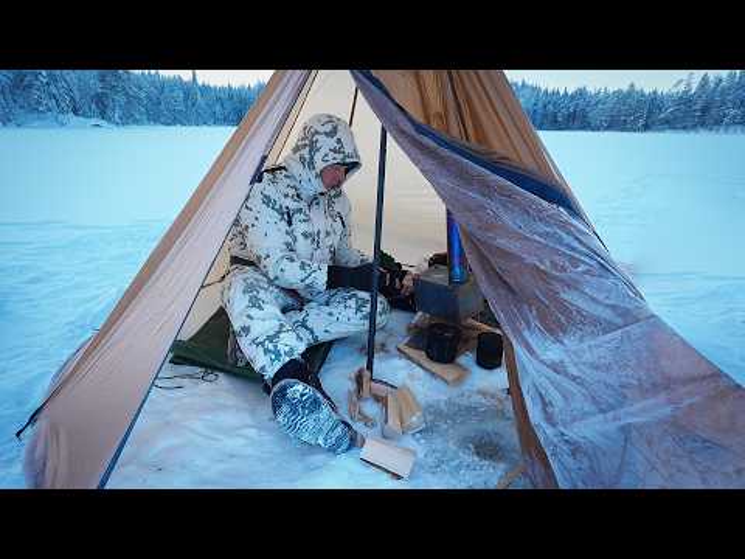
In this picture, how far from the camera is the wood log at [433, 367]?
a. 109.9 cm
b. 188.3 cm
b. 188.3 cm
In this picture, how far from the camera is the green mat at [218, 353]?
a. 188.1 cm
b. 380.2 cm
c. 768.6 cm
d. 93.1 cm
a. 188.1 cm
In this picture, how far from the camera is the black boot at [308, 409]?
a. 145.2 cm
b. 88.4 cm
a. 145.2 cm
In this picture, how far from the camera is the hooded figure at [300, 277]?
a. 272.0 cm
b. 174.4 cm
b. 174.4 cm
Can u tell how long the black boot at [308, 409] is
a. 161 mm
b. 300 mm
b. 300 mm
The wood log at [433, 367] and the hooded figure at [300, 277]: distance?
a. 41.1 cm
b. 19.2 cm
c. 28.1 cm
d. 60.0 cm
d. 60.0 cm
